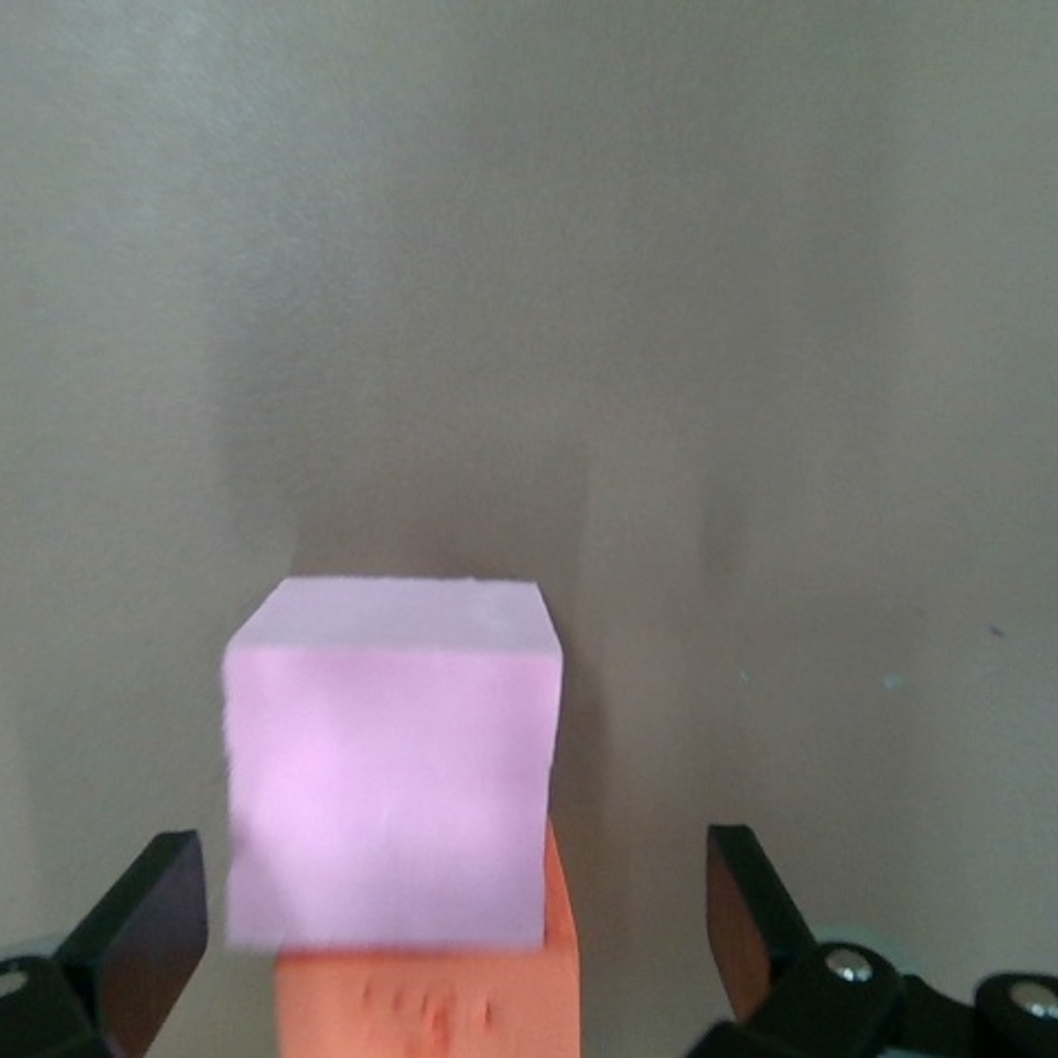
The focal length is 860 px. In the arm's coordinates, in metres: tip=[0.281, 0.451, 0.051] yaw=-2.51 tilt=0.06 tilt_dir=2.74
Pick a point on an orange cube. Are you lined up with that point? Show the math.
Orange cube: pixel (439, 1003)
Where the gripper would land: (456, 843)
Gap right in the image ≈ -0.004 m
Gap up in the image ≈ -0.029 m
Image right, in the arm's axes = (cos(yaw), sin(yaw)) = (cos(-2.51), sin(-2.51)) = (-0.807, -0.590)
Image up, in the arm's axes = (-sin(yaw), cos(yaw)) = (0.590, -0.807)
Move = gap right * image right + gap up * image up = -0.004 * (-0.807, -0.590) + (-0.029) * (0.590, -0.807) = (-0.014, 0.026) m
Target = tip + move = (0.281, 0.451) + (-0.014, 0.026) = (0.267, 0.477) m
Length of the move = sqrt((-0.014)^2 + 0.026^2) = 0.030 m
Lined up (within 0.02 m)? 0.030 >= 0.02, so no
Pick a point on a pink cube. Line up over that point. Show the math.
Pink cube: pixel (395, 752)
Where the gripper would land: (456, 843)
Gap right in the image ≈ -0.010 m
Gap up in the image ≈ 0.023 m
Image right, in the arm's axes = (cos(yaw), sin(yaw)) = (cos(-2.51), sin(-2.51)) = (-0.807, -0.590)
Image up, in the arm's axes = (-sin(yaw), cos(yaw)) = (0.590, -0.807)
Move = gap right * image right + gap up * image up = -0.010 * (-0.807, -0.590) + 0.023 * (0.590, -0.807) = (0.022, -0.013) m
Target = tip + move = (0.281, 0.451) + (0.022, -0.013) = (0.303, 0.438) m
Length of the move = sqrt(0.022^2 + (-0.013)^2) = 0.026 m
Already lined up (within 0.02 m)? 0.026 >= 0.02, so no
